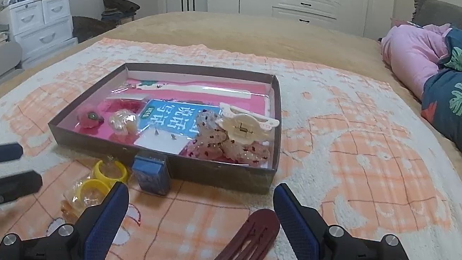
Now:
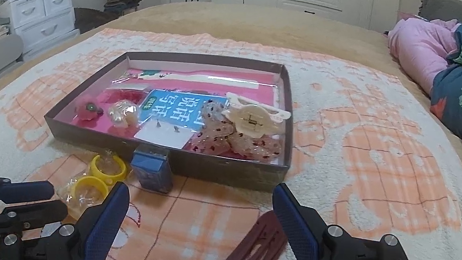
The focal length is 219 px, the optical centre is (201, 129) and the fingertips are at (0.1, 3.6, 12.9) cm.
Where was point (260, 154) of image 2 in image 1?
[250, 159]
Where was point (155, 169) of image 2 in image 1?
[154, 172]
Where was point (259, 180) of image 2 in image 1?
[249, 183]
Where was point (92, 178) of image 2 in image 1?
[96, 181]
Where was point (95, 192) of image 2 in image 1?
[98, 194]
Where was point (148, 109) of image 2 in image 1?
[147, 118]
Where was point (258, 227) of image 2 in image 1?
[248, 224]
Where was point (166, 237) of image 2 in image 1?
[165, 235]
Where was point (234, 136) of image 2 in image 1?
[226, 143]
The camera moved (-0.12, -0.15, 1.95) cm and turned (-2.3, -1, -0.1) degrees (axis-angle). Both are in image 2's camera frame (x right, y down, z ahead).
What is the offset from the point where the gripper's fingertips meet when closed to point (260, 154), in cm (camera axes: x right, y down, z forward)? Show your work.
Same point in image 1: (250, 159)
Lens distortion: small
Corrected for the turn = (250, 159) rotated by (2.3, 1, 0.1) degrees = (254, 150)
Parallax in x = 254 - 260 = -6 px, too small to triangulate
Depth by eye: about 19.3 cm
Right of the camera: about 5.5 cm
Down from the camera: about 2.3 cm
Offset = (right, down, depth) - fingertips = (5.5, 2.3, 19.3) - (0.1, 3.6, 12.9) = (5.4, -1.3, 6.4) cm
Would the fingertips close on that exact spot? no
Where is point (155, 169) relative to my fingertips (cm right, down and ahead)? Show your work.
Same point in image 1: (154, 172)
Lens distortion: small
Corrected for the turn = (154, 172) rotated by (2.3, 1, 0.1) degrees = (158, 163)
Parallax in y = 163 - 169 = -6 px, too small to triangulate
Depth by eye: about 17.6 cm
Right of the camera = (x - centre x) * depth / focal length = (155 - 201) * 17.6 / 219 = -3.7 cm
Down from the camera = (y - centre y) * depth / focal length = (169 - 129) * 17.6 / 219 = 3.2 cm
Offset = (right, down, depth) - fingertips = (-3.7, 3.2, 17.6) - (0.1, 3.6, 12.9) = (-3.8, -0.4, 4.7) cm
Would the fingertips close on that exact spot? no
